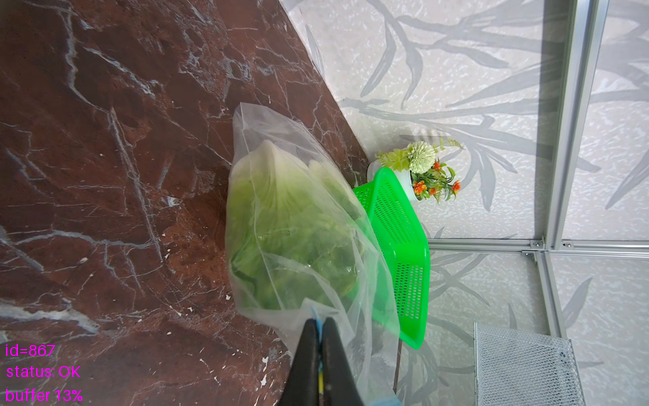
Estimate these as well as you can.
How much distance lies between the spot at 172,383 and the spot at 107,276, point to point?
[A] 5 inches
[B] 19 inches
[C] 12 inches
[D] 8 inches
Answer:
[A] 5 inches
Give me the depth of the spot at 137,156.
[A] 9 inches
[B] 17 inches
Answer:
[A] 9 inches
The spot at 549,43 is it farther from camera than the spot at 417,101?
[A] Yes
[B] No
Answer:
[B] No
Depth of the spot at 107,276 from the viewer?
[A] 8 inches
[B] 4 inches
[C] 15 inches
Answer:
[A] 8 inches
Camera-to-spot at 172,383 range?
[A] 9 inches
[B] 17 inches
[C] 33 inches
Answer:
[A] 9 inches
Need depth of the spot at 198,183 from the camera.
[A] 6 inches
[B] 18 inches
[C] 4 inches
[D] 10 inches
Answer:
[D] 10 inches
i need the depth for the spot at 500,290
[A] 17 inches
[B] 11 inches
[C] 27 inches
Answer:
[C] 27 inches
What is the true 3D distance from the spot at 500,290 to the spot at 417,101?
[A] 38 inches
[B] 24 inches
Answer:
[B] 24 inches
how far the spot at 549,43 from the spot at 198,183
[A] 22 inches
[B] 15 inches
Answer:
[A] 22 inches
